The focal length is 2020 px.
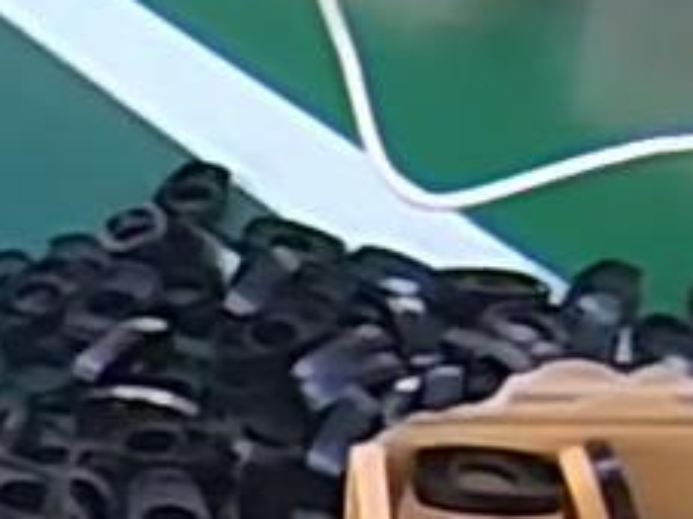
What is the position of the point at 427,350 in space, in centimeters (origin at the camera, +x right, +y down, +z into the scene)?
(2.0, 2.3, 51.7)

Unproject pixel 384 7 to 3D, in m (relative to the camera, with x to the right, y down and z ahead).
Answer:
(0.035, -0.233, 1.859)

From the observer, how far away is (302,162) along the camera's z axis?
626 mm

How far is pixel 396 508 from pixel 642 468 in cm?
5.6

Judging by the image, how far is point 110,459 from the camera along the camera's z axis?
478mm

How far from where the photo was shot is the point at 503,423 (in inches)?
16.97

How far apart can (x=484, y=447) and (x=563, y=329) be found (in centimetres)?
10.9

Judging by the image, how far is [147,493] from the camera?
469 millimetres

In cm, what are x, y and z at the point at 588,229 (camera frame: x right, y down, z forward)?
(13.8, -1.8, 116.9)

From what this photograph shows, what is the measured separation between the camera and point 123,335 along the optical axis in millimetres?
518

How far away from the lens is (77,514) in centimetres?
45.7

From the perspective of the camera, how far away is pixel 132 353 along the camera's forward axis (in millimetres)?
516

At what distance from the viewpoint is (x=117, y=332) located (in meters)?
0.519

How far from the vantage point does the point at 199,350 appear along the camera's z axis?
0.523 m
